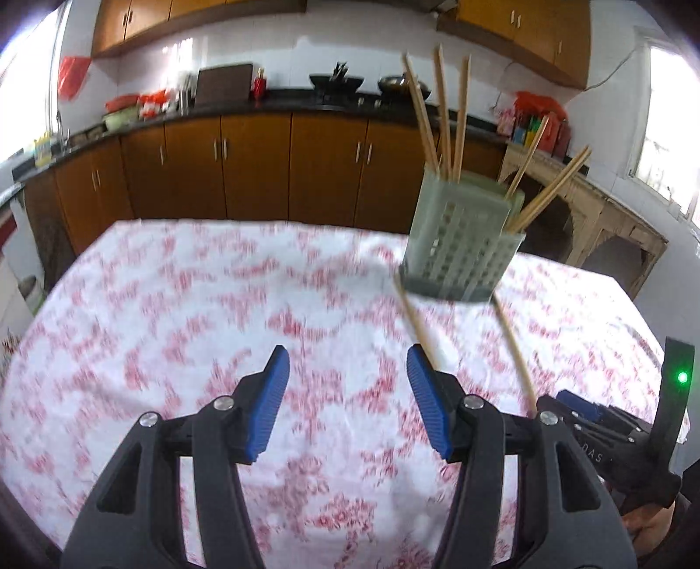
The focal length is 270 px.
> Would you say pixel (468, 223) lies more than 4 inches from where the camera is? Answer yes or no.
yes
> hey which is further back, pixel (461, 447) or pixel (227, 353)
pixel (227, 353)
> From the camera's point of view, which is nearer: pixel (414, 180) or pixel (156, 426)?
pixel (156, 426)
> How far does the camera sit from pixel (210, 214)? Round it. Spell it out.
fifty-six inches
